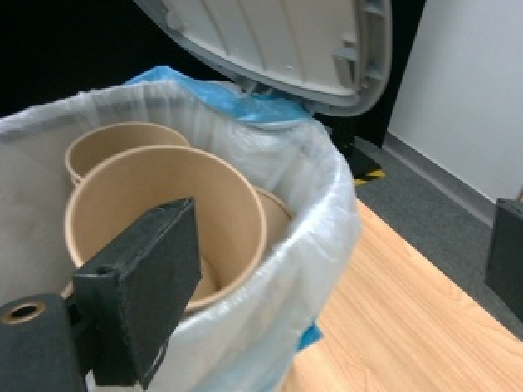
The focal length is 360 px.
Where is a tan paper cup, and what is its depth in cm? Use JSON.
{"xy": [117, 138], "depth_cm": 25.2}
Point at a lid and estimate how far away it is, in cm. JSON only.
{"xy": [298, 44], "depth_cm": 20.0}
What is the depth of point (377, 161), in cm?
180.1
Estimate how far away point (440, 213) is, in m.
1.537
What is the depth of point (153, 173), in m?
0.164
